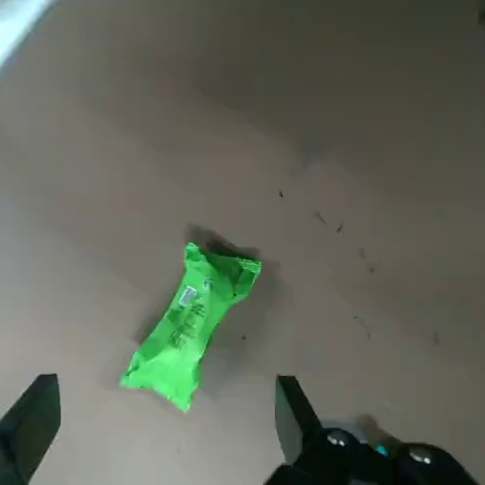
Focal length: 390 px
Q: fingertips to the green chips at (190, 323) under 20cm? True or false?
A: true
